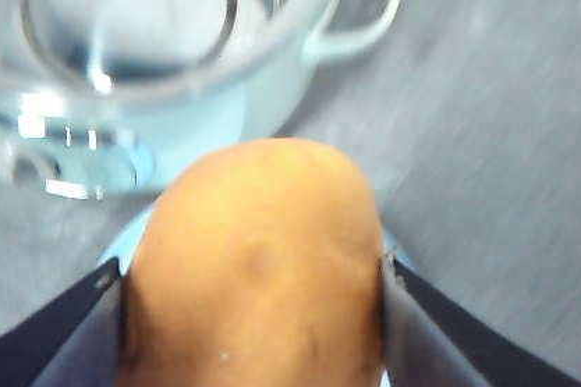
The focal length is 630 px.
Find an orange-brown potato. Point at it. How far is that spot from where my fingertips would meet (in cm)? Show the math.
Where the fingertips would meet: at (251, 275), depth ≈ 13.4 cm
Orange-brown potato: at (251, 284), depth ≈ 10.7 cm
Forward = object depth − fingertip depth = 10.7 − 13.4 = -2.7 cm
Right of the fingertips ≈ 0.0 cm
Down from the fingertips ≈ -0.4 cm
Distance = √(forward² + right² + down²) = √((-2.7)² + 0.0² + (-0.4)²) = 2.7 cm
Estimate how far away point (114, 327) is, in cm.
11.6
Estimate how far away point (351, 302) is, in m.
0.115
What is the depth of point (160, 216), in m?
0.125
